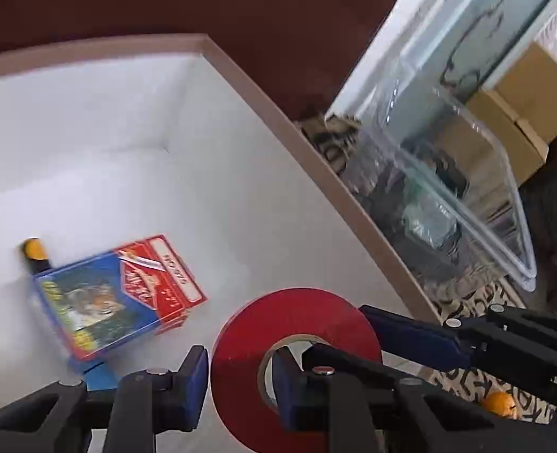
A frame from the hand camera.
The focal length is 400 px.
The card box at pixel (123, 295) from the tape roll at pixel (240, 374), distance? Give it in inches.

4.7 inches

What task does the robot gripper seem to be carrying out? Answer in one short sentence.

It is moving a roll of tape into or out of a white bin.

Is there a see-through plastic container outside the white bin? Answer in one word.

Yes

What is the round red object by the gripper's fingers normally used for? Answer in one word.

Sticking

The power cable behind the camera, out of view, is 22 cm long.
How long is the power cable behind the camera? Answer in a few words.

22 cm

